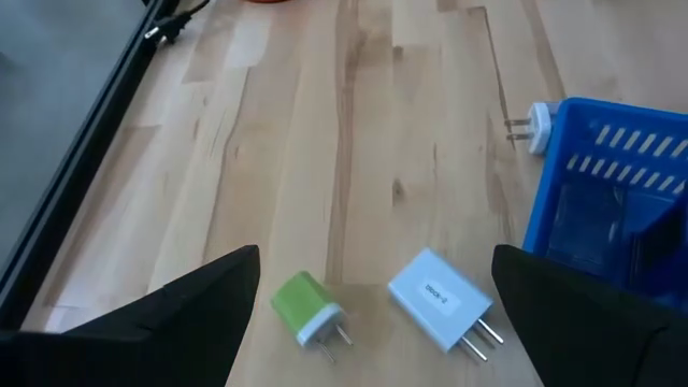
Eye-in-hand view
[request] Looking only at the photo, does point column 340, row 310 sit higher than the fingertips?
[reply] no
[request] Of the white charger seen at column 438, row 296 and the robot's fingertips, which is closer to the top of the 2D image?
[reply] the robot's fingertips
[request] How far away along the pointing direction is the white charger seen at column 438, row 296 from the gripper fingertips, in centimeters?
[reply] 6.2 cm
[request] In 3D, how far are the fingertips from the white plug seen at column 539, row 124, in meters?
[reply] 0.175 m
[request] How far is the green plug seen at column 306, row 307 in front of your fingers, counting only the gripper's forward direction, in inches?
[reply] 2.6 in
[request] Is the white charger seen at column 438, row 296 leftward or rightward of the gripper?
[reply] right
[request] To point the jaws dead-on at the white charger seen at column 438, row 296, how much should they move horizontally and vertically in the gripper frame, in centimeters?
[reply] right 3.9 cm; down 6.0 cm
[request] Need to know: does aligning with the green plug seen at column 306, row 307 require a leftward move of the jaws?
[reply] yes
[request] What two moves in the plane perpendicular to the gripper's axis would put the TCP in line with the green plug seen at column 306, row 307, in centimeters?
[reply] left 3.3 cm; down 7.0 cm
